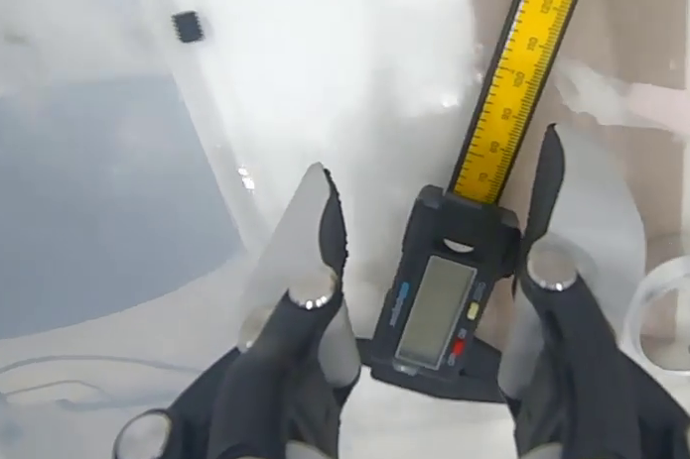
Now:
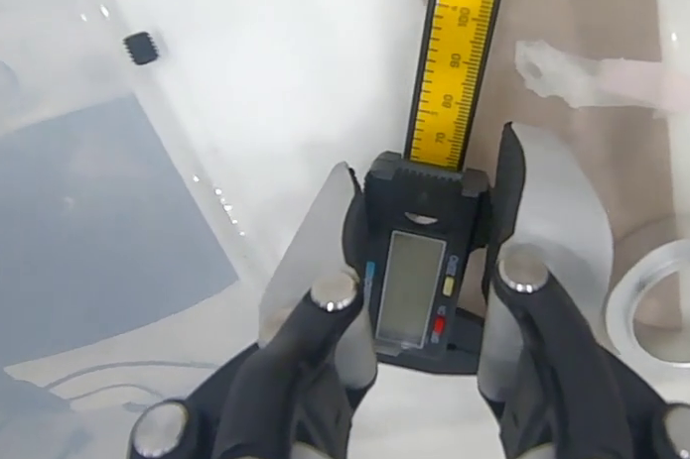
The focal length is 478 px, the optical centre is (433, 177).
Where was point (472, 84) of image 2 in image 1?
[529, 103]
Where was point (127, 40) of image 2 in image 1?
[176, 17]
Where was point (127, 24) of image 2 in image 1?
[176, 1]
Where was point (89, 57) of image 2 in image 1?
[133, 28]
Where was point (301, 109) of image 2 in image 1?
[342, 104]
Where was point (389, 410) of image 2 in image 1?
[388, 408]
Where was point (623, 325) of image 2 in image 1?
[631, 332]
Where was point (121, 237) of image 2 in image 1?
[135, 217]
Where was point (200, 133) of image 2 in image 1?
[235, 118]
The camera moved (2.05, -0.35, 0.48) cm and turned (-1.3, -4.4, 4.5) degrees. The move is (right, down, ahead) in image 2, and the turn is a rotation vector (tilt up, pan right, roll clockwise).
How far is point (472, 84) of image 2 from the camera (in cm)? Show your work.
In image 1: (529, 103)
Lens distortion: small
With the camera's turn undone = (529, 103) rotated by (1.3, 4.4, -4.5) degrees = (562, 81)
Parallax in x = 562 - 472 = 90 px
Pixels from centre = 562 - 433 = 129 px
Depth = (focal length * move right - pixels from centre * move ahead) / parallax = (478 * 2.05 - 129 * 0.48) / 90 = (979.9 - 61.92) / 90 = 917.98 / 90 = 10.2 cm
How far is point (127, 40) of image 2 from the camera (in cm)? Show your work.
In image 1: (176, 17)
Lens distortion: too large to triangulate
Depth by eye: about 12.9 cm
